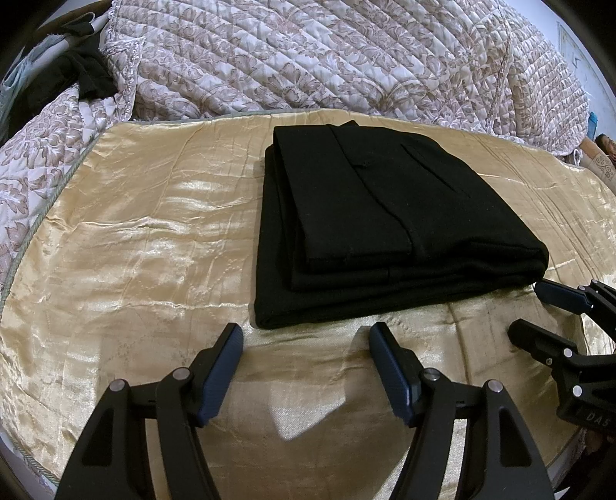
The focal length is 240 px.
Please tell me the depth of the gold satin cloth @ (x=134, y=250) as seen from the camera. Answer: 15.2 cm.
What is the depth value of point (x=185, y=330)? Answer: 11.8 cm.
